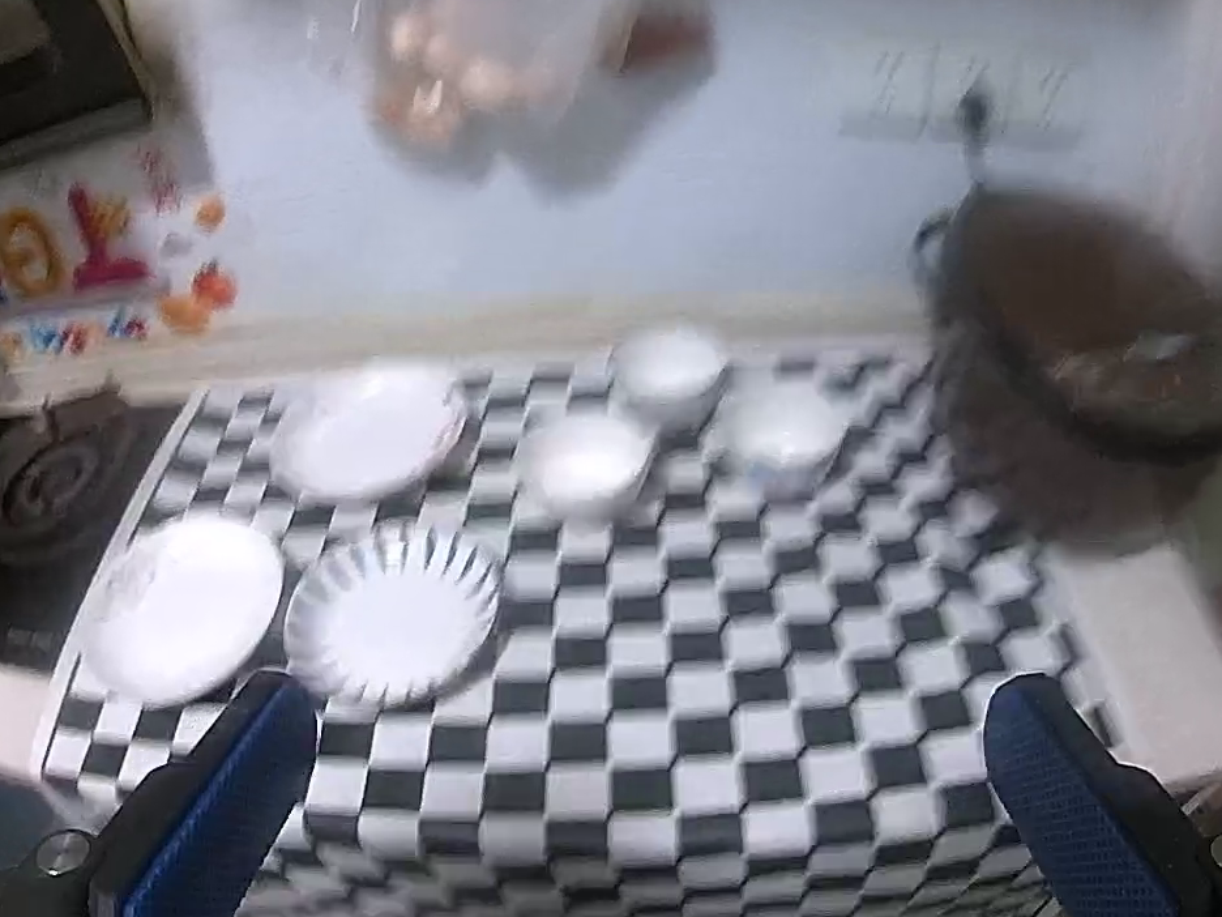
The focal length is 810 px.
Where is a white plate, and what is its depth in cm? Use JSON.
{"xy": [180, 611], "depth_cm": 62.3}
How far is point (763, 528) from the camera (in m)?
0.687
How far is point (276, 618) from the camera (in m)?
0.626
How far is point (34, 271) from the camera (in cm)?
79.9
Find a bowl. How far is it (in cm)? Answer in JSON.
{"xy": [586, 464], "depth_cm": 70.1}
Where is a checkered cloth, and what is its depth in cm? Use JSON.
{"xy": [709, 754], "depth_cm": 53.1}
